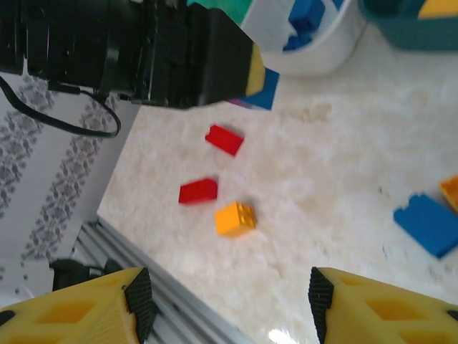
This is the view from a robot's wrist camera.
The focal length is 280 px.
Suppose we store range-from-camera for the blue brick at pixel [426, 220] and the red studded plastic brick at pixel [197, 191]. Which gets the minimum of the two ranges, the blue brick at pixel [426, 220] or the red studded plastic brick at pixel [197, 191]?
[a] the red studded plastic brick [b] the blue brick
b
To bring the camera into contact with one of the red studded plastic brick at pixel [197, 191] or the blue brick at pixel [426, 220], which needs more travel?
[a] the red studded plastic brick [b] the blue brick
a
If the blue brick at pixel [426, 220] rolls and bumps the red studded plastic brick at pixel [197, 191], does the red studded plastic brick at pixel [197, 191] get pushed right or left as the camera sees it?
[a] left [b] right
a
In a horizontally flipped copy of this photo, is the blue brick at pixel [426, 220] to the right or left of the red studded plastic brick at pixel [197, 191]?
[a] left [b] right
a
